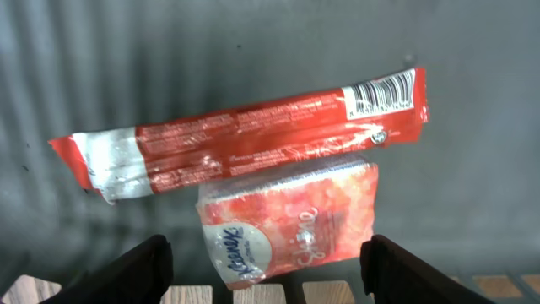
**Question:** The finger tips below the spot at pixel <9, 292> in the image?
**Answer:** No.

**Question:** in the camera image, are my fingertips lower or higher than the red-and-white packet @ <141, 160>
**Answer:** Lower.

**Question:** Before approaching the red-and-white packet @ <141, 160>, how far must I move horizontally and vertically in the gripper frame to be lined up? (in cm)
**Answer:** 4.9 cm to the left, 2.3 cm up.

